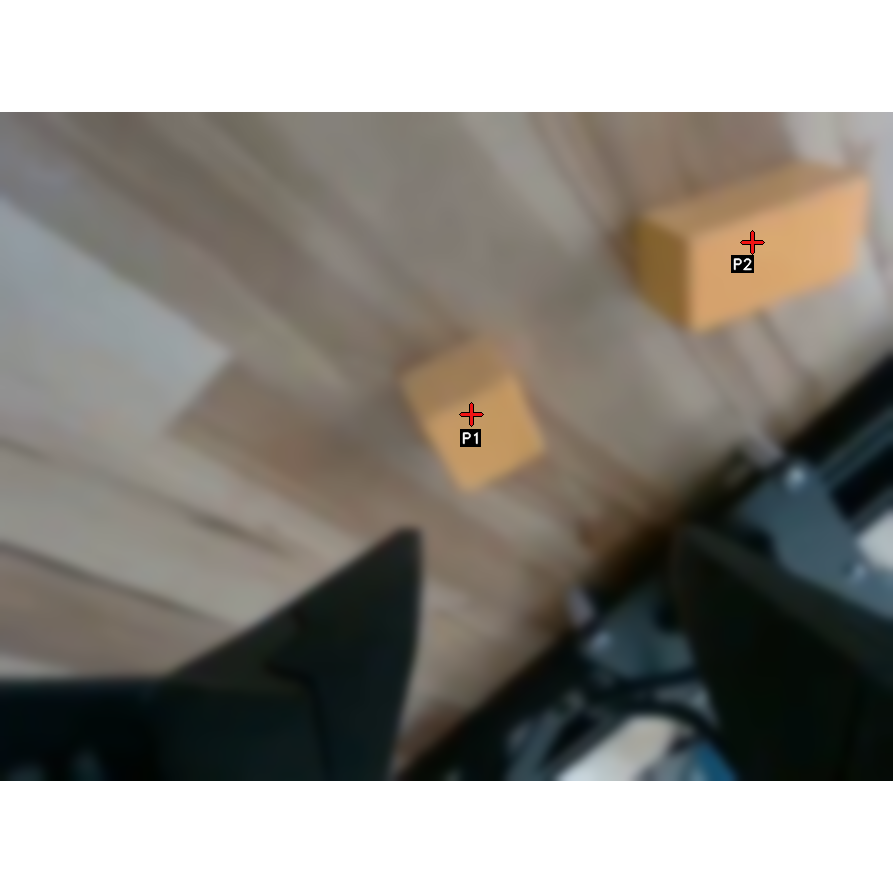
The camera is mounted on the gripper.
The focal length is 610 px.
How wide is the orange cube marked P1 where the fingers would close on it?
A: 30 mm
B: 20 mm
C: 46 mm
A: 30 mm
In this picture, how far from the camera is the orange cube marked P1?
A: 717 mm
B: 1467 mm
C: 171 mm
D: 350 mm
C: 171 mm
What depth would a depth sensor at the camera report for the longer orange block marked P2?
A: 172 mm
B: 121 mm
A: 172 mm
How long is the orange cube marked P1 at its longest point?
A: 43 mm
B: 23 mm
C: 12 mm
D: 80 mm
A: 43 mm
